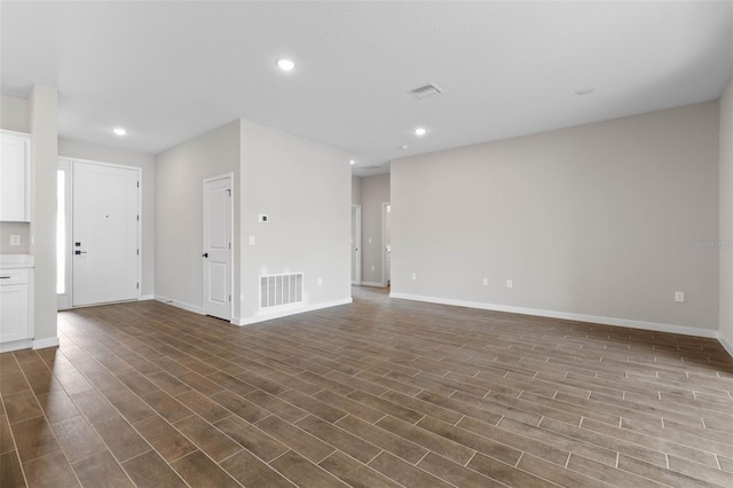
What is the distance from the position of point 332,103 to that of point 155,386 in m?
3.51

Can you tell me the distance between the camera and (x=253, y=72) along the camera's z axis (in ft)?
11.2

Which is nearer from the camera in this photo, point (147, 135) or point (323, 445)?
point (323, 445)

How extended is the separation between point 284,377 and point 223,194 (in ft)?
10.4

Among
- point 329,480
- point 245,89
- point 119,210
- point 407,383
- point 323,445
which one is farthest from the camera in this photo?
point 119,210

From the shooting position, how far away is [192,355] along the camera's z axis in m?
3.44

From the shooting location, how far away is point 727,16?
8.45 feet

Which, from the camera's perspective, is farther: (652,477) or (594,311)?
(594,311)

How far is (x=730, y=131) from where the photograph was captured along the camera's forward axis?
3.57 m

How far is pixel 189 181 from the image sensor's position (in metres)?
5.80

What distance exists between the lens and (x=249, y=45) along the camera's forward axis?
294 cm

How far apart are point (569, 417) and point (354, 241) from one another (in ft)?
24.0

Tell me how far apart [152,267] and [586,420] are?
7.33m

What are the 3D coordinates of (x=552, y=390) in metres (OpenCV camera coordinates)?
(1.48, 1.16, 2.67)

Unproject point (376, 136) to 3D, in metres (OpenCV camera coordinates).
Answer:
(0.16, -1.77, 5.56)

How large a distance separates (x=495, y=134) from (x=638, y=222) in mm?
2354

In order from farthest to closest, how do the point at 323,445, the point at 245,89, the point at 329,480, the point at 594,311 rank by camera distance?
the point at 594,311 > the point at 245,89 > the point at 323,445 > the point at 329,480

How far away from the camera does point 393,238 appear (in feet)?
23.6

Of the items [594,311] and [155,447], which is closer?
[155,447]

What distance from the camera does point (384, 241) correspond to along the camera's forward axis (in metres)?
8.90

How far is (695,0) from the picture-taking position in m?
2.42

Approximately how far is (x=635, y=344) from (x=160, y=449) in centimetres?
467

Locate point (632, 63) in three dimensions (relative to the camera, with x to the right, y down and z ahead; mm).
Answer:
(2583, -1750, 3260)
